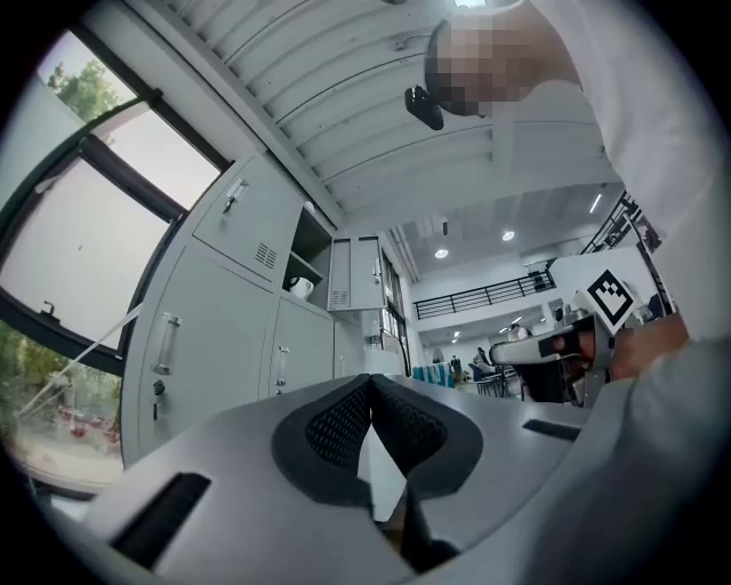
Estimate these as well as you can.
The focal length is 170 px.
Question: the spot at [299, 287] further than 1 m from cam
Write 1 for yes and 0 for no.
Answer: 0

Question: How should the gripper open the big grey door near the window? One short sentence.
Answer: Grip the vertical silver handle and pull gently, checking first that it's unlocked.

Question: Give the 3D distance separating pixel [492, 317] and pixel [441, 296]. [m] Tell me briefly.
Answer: Approximately 2.17 m.

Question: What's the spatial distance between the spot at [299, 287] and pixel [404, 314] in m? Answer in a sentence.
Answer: I get 6.00 m.

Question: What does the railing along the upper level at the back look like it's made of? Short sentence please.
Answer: It looks like black-painted metal.

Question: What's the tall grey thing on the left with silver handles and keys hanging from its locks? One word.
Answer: Cabinet

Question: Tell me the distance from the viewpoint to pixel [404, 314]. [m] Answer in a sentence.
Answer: I'd say 6.32 m.

